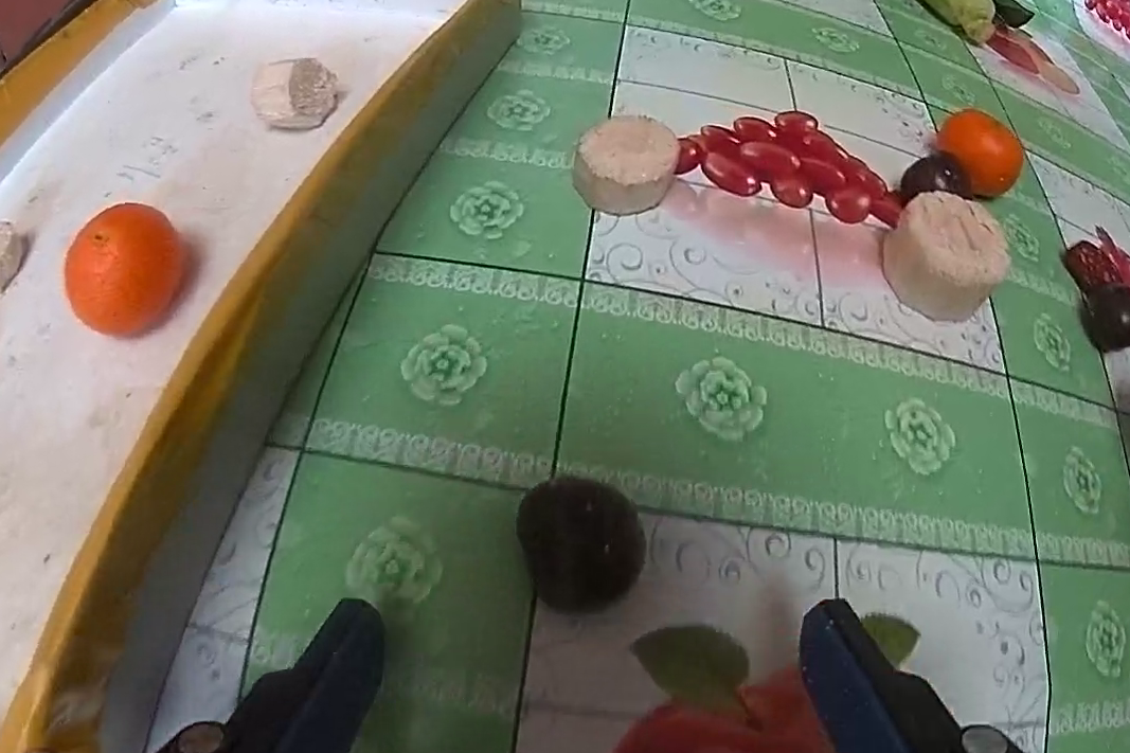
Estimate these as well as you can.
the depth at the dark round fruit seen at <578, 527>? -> 11.9 cm
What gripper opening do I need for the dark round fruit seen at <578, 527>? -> 2.3 cm
